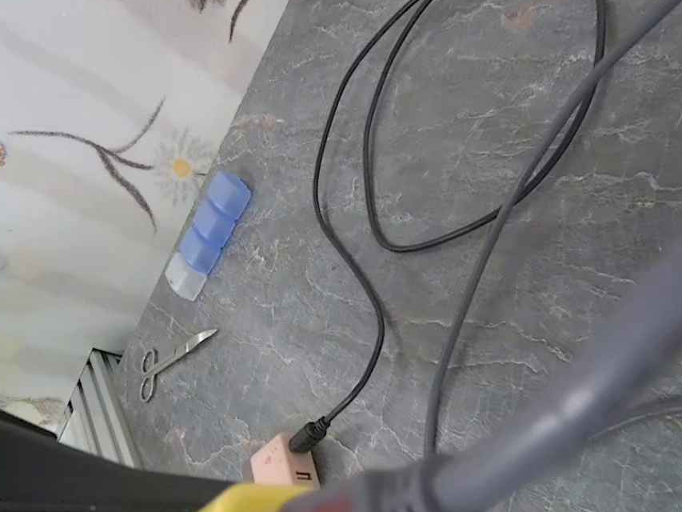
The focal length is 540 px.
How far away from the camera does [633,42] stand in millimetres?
284

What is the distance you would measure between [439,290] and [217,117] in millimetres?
399

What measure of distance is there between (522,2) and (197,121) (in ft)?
1.231

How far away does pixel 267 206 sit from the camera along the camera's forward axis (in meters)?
0.464

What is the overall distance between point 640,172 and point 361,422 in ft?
0.609

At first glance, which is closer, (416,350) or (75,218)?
(416,350)

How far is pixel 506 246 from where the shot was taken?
294 millimetres

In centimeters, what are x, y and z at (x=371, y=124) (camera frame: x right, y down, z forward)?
(2.0, -8.5, 40.2)

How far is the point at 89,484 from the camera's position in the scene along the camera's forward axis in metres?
0.111

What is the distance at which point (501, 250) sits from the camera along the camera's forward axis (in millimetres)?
294

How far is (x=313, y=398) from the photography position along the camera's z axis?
35.6 centimetres

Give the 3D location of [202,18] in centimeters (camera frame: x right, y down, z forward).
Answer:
(-14.5, -22.4, 58.0)

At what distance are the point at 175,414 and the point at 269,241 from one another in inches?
6.81

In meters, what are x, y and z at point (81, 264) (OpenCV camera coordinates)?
(-0.293, 0.010, 0.589)

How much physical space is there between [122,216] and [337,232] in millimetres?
319

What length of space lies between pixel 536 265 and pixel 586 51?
107mm

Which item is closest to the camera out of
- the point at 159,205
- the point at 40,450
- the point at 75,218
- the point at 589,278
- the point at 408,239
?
the point at 40,450

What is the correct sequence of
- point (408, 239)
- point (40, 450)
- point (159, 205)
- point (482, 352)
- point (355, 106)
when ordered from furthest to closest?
point (159, 205) → point (355, 106) → point (408, 239) → point (482, 352) → point (40, 450)

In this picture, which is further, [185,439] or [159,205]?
[159,205]

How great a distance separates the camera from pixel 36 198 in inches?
21.34

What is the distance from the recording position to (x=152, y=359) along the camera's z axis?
52.9cm

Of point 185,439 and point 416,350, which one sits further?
point 185,439

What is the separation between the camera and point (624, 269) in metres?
0.250
